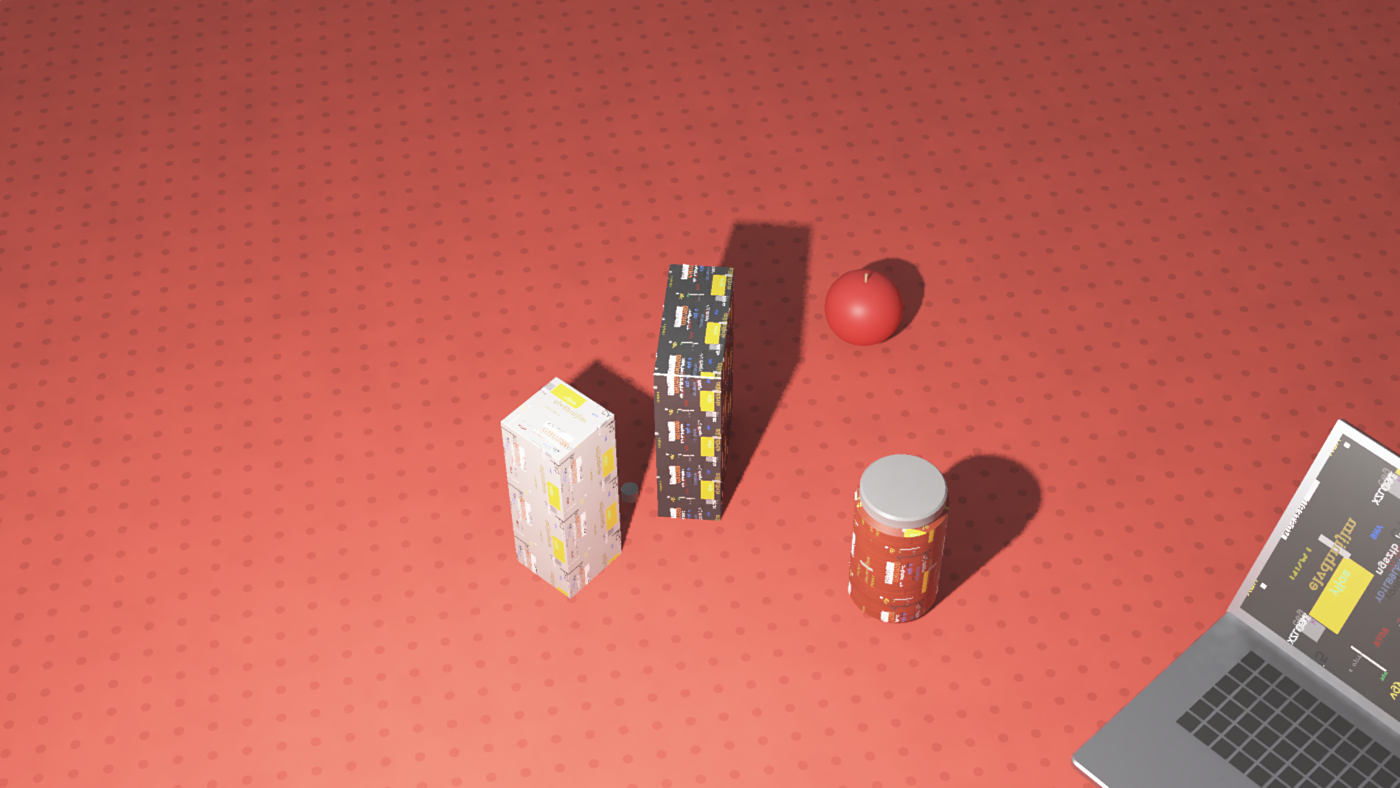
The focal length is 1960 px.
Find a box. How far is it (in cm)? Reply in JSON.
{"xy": [563, 486], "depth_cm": 173.3}
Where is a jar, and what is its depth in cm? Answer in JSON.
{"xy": [898, 538], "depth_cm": 173.3}
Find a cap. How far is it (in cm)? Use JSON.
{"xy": [629, 492], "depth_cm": 192.4}
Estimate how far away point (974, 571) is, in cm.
187.2
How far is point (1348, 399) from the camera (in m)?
2.020
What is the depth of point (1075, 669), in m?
1.796
